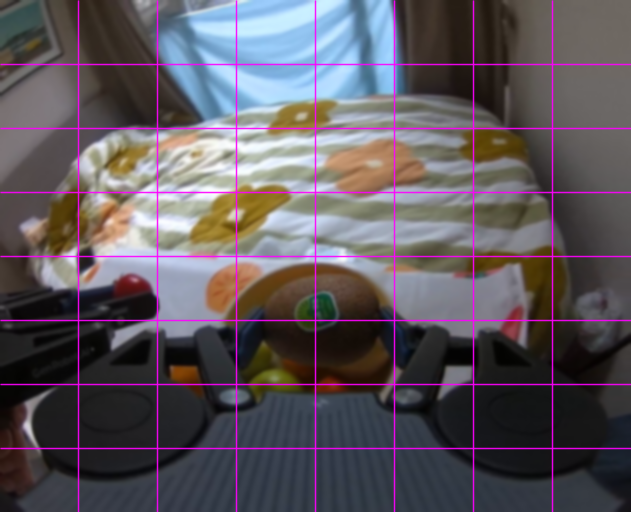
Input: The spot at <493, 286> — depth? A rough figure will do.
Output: 293 mm.
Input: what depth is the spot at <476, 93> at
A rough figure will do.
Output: 1087 mm.
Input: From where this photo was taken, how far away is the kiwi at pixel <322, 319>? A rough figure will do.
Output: 115 mm.
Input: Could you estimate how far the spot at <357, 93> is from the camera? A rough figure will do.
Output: 1395 mm.
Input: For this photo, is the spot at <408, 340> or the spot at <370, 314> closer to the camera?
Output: The spot at <408, 340>.
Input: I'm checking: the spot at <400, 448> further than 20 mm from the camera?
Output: Yes.
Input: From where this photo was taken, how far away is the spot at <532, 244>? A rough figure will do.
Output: 495 mm.
